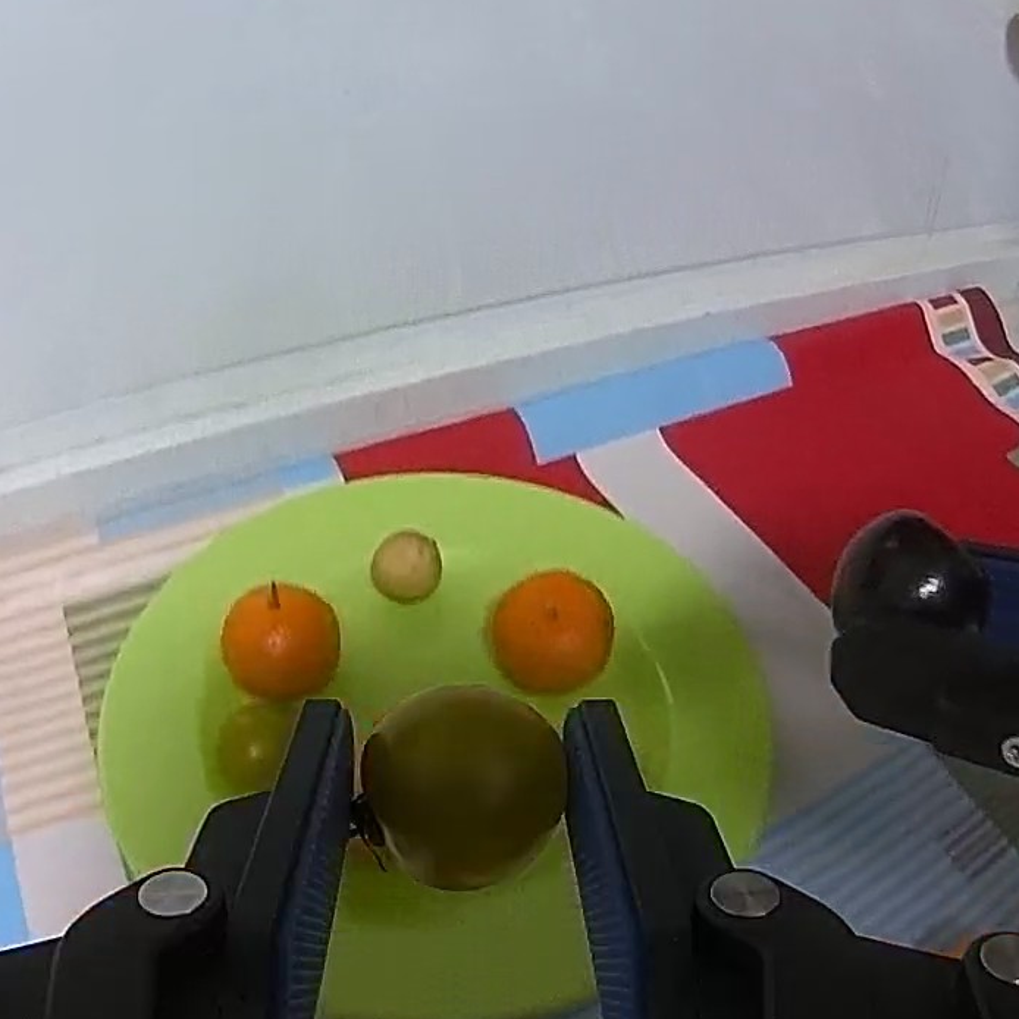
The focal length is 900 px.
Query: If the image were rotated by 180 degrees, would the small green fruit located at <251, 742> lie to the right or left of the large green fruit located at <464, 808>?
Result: right
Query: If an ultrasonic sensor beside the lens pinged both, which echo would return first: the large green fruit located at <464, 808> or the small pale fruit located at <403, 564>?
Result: the large green fruit
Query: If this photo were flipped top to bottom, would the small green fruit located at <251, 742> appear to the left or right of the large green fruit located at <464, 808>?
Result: left
